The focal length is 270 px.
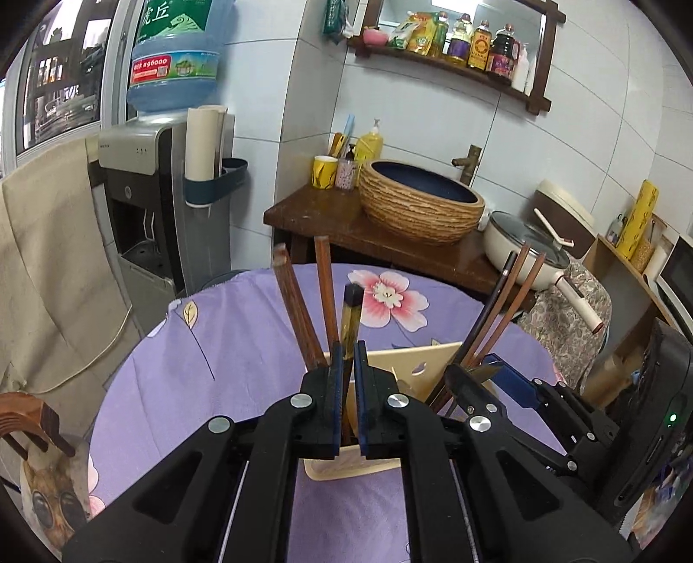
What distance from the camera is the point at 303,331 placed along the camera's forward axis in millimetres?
133

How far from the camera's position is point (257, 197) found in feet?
2.445

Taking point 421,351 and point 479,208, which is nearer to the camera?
point 421,351

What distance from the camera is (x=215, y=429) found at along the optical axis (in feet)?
0.209

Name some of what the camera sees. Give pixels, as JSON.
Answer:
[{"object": "wooden chair", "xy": [30, 420]}, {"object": "dark-tipped amber chopstick", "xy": [351, 316]}, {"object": "water dispenser", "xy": [147, 195]}]

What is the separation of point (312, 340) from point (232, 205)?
2.577 feet

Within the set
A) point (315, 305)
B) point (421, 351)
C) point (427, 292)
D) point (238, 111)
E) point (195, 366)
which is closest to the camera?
point (421, 351)

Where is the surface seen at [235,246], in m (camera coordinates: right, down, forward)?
(-0.391, -0.117, 0.875)

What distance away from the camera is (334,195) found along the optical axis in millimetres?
864

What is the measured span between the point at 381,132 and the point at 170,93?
0.754 meters

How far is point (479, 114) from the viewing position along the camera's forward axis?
2.492 ft

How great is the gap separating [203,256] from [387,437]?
814mm

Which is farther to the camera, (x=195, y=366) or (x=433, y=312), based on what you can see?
(x=433, y=312)

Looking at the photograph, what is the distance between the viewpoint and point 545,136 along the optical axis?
0.705 m

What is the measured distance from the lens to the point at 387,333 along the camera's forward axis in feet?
1.365

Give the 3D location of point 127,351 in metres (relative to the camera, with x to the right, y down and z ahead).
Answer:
(-0.897, 0.294, 0.786)

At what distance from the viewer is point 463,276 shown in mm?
631

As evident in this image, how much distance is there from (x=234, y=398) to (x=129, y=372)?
15.9 centimetres
